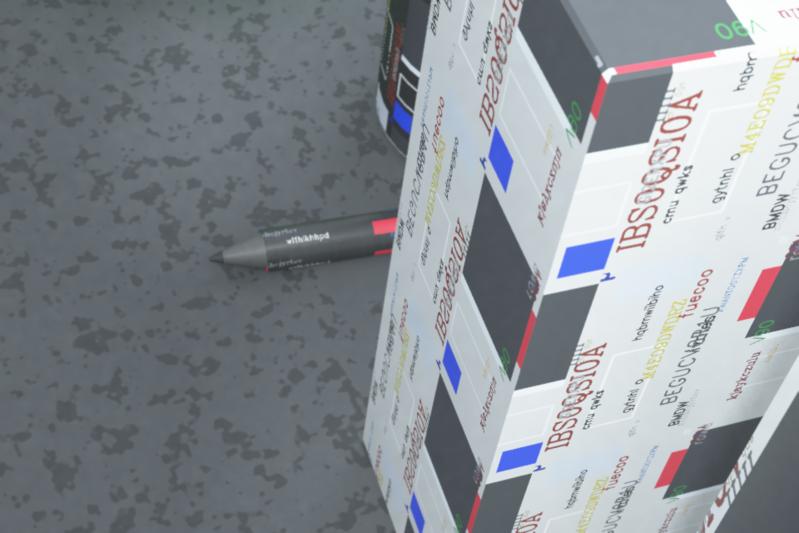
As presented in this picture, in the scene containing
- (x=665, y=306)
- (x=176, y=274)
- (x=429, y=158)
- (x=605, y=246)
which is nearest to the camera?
(x=605, y=246)

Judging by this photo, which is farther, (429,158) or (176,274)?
(176,274)

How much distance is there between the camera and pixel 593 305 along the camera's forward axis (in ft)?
0.798

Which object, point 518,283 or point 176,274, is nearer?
point 518,283

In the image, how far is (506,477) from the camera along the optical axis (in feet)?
0.940

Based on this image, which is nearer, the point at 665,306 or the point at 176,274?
the point at 665,306

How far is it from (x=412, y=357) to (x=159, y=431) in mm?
94

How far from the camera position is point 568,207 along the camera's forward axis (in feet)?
0.716

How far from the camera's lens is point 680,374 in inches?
10.82

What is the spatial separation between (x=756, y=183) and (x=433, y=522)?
135 mm

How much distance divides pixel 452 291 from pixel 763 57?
9.7 cm

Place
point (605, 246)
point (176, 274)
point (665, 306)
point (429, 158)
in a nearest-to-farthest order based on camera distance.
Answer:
point (605, 246) → point (665, 306) → point (429, 158) → point (176, 274)

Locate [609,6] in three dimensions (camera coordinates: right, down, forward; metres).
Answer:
(0.031, -0.038, 0.206)

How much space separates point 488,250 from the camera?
25.7 cm

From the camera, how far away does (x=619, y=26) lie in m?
0.203

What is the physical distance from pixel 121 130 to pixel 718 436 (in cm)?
22.8

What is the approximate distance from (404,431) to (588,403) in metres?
0.078

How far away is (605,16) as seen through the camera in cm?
20.4

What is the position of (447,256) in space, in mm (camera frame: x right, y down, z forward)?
(10, -2, 282)

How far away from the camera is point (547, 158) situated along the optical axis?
223mm

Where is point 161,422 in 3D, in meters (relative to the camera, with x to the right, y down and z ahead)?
(-0.065, 0.043, 0.382)

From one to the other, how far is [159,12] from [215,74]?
36mm

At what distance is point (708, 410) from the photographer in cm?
29.2
